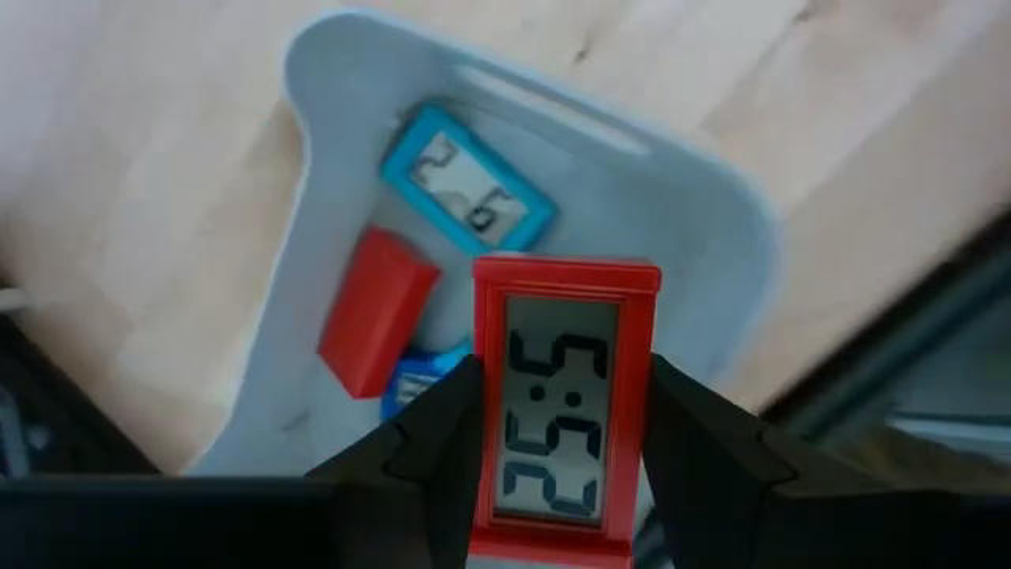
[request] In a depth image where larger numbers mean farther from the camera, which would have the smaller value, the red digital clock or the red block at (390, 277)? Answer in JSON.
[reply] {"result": "the red digital clock"}
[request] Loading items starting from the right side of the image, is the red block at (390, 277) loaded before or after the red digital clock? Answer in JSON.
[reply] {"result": "after"}
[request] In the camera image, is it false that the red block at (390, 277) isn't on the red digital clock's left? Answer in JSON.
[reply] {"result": "yes"}
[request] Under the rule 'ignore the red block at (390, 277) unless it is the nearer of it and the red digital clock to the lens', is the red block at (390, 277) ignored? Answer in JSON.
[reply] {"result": "yes"}
